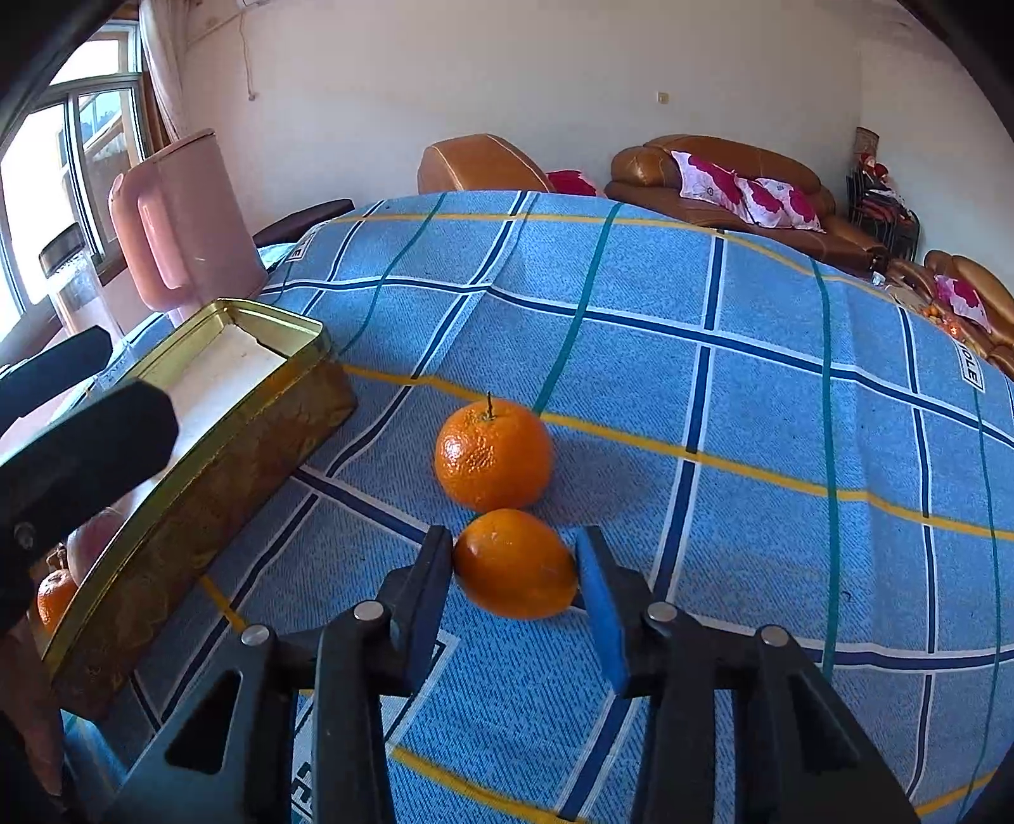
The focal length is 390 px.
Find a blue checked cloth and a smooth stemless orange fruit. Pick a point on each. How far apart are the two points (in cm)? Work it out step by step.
Blue checked cloth: pixel (772, 442), depth ≈ 16.1 cm
Smooth stemless orange fruit: pixel (515, 568), depth ≈ 10.9 cm
Gap across the image ≈ 13.2 cm
Depth gap = 16.1 - 10.9 = 5.2 cm
Total distance = sqrt(gap across the image^2 + depth gap^2) = sqrt(13.2^2 + 5.2^2) = 14.2 cm
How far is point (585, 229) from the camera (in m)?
0.238
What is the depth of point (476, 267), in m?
0.260
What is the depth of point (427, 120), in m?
1.652
